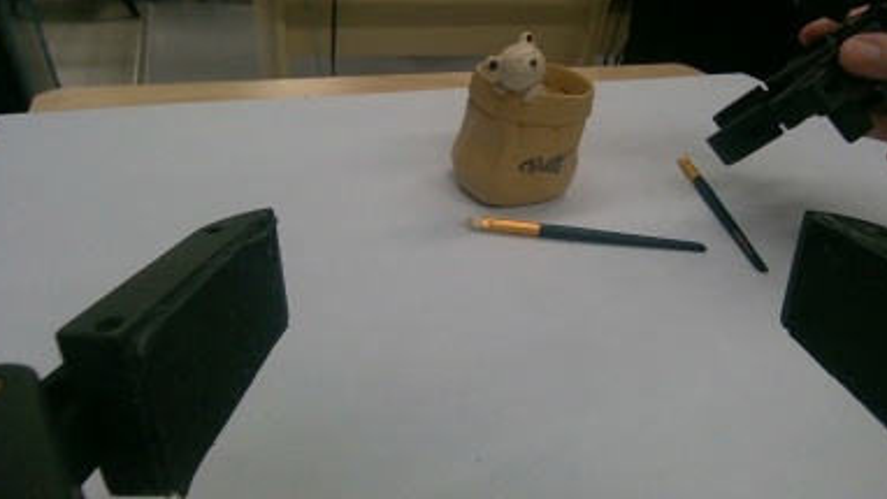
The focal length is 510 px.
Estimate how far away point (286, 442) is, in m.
0.179
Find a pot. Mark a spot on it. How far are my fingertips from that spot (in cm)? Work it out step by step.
Where the fingertips would meet: pixel (525, 229), depth ≈ 11.2 cm
Pot: pixel (523, 119), depth ≈ 29.4 cm
Forward = object depth - fingertip depth = 29.4 - 11.2 = 18.2 cm
Right of the fingertips ≈ 1.5 cm
Down from the fingertips ≈ -6.1 cm
Distance = sqrt(forward^2 + right^2 + down^2) = sqrt(18.2^2 + 1.5^2 + (-6.1)^2) = 19.3 cm
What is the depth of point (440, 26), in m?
1.709
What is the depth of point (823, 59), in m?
0.305
